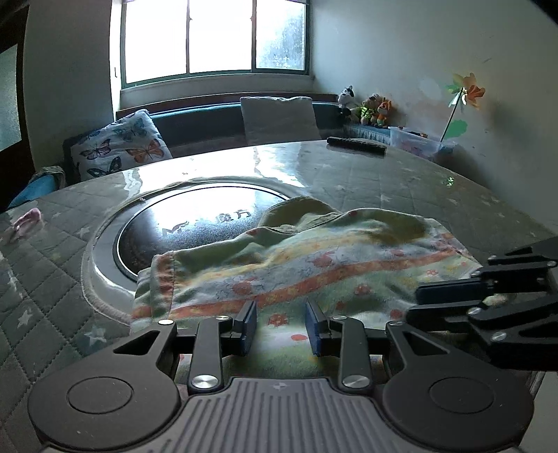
| the butterfly cushion @ 119,146 depth value (cm) | 128.7 |
| d_depth(the dark slim bar @ 356,145, the round table @ 453,195) (cm) | 24.0 |
| further back: the spot at pixel 473,286 or the spot at pixel 397,163 | spot at pixel 397,163 |
| direct distance the round table @ 453,195–the dark slim bar @ 356,145 (cm) | 32.2 |
| viewer distance to the spot at pixel 261,260 (cm) | 21.1 |
| distant one of the spot at pixel 479,106, the spot at pixel 195,30 | spot at pixel 195,30 |
